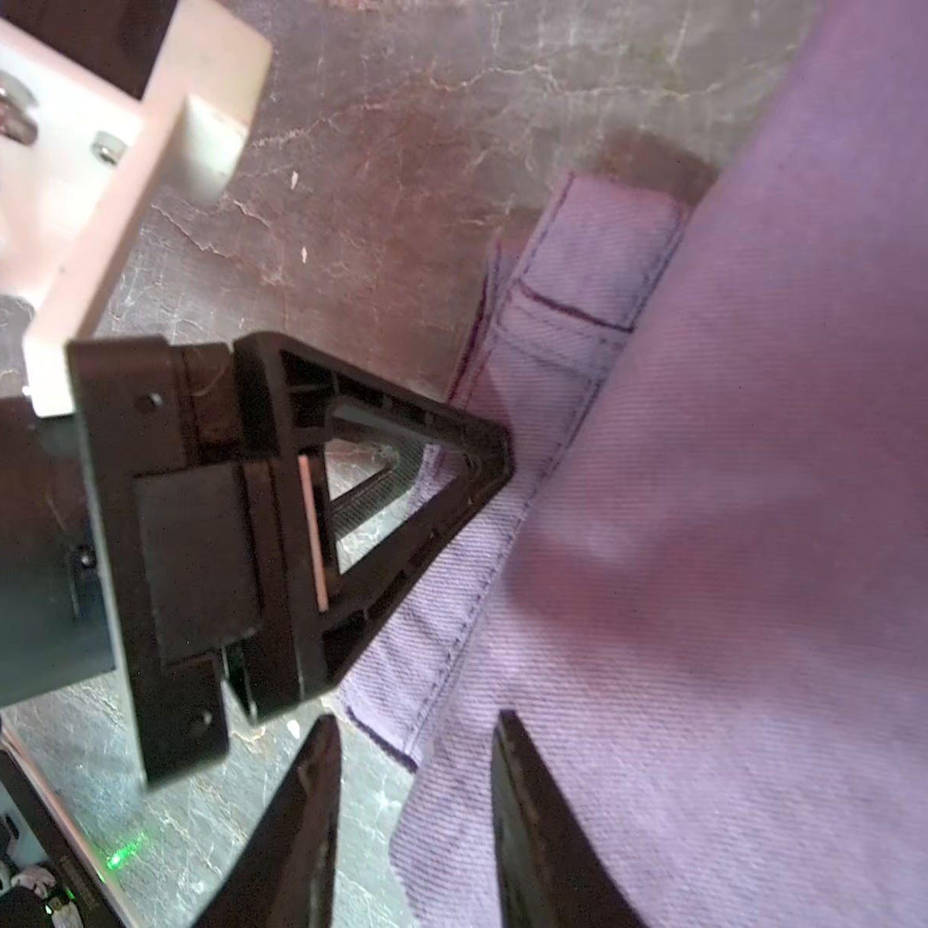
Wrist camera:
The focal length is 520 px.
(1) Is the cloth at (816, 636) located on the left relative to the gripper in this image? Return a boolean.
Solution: false
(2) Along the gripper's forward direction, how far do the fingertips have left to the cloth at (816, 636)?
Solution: ~17 mm
